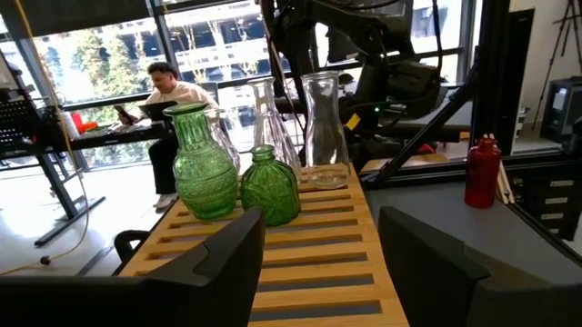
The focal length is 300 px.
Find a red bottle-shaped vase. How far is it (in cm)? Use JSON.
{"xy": [484, 159], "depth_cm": 55.3}
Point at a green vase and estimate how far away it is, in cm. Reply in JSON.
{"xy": [205, 172], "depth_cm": 32.5}
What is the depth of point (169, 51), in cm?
306.6
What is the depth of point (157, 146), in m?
2.394
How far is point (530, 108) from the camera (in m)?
3.133
